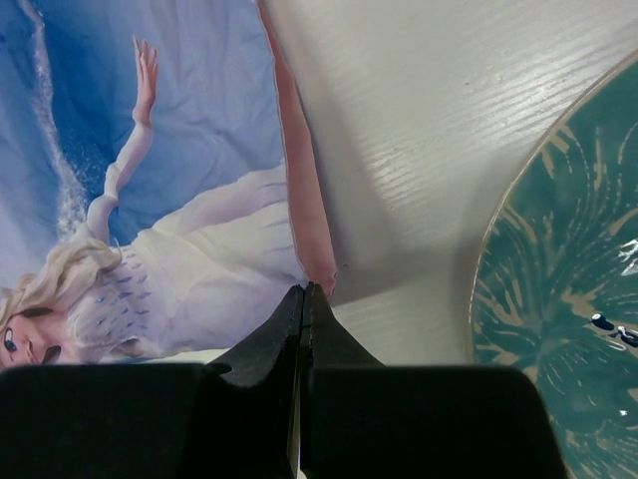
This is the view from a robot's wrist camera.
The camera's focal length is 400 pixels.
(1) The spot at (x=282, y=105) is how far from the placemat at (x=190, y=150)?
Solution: around 62 mm
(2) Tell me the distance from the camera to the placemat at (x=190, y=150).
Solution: around 210 mm
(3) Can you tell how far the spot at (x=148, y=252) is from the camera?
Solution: around 235 mm
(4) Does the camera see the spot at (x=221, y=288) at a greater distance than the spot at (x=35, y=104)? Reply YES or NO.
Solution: NO
